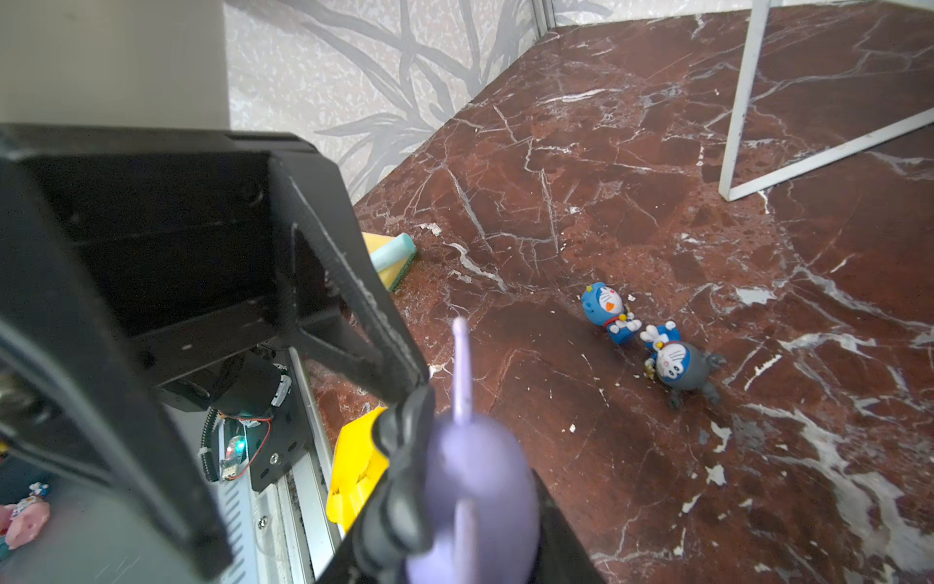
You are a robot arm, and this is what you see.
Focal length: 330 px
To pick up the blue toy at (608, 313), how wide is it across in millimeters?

27

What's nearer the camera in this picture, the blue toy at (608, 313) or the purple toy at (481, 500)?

purple toy

